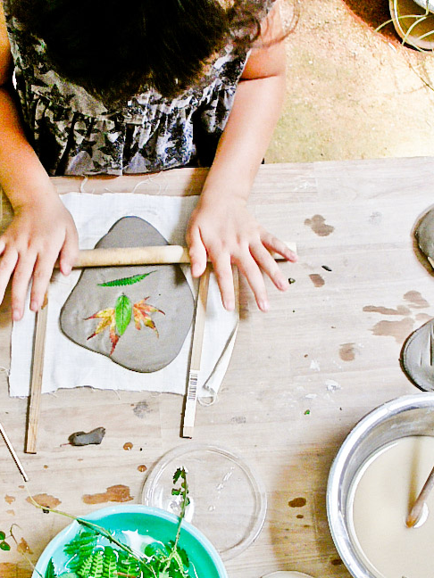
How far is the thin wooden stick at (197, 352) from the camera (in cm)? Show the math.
Edges: (205, 269), (186, 437)
Actual size ≈ 17.9 cm
Size in the image = √((205 − 186)² + (437 − 269)²) = 169 px
Focal length ≈ 730 px
Distance from the camera = focal length × actual size ÷ size in the image = 730 × 17.9 ÷ 169 = 77.3 cm
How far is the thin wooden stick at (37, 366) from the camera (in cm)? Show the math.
Edges: (45, 297), (33, 454)
Actual size ≈ 16.4 cm
Size in the image = √((45 − 33)² + (454 − 297)²) = 157 px
Distance from the camera = focal length × actual size ÷ size in the image = 730 × 16.4 ÷ 157 = 76.3 cm
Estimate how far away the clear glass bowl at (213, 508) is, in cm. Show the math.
Edges: (158, 459), (260, 531)
Actual size ≈ 12.4 cm
Size in the image = √((260 − 158)² + (531 − 459)²) = 125 px
Distance from the camera = focal length × actual size ÷ size in the image = 730 × 12.4 ÷ 125 = 72.4 cm
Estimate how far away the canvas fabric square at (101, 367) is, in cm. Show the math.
Edges: (12, 324), (238, 323)
Actual size ≈ 24.1 cm
Size in the image = √((238 − 12)² + (324 − 323)²) = 226 px
Distance from the camera = focal length × actual size ÷ size in the image = 730 × 24.1 ÷ 226 = 77.8 cm
